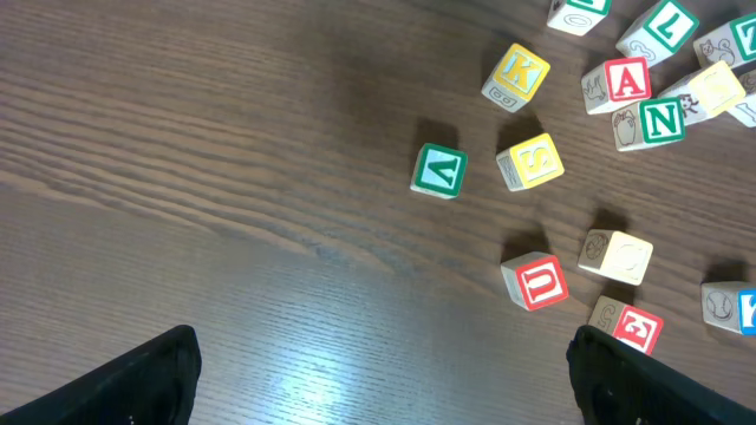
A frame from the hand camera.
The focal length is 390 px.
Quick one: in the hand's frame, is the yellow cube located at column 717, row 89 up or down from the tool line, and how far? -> Up 3.4 cm
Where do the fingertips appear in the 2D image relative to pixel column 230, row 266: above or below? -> Below
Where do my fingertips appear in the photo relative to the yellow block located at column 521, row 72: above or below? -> Below
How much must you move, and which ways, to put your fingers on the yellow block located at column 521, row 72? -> Right 9.5 cm, up 4.4 cm, forward 20.3 cm
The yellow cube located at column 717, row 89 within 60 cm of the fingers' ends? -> Yes
